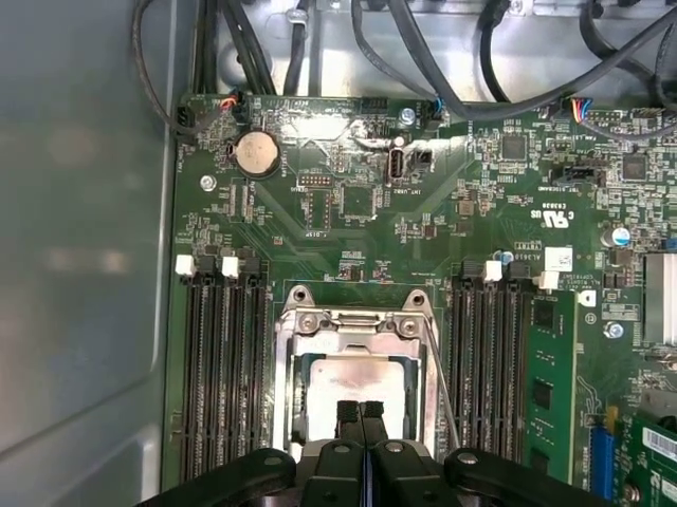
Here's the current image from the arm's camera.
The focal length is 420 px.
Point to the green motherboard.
(317,232)
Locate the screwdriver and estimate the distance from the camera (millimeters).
This image doesn't seem to have a screwdriver in it.
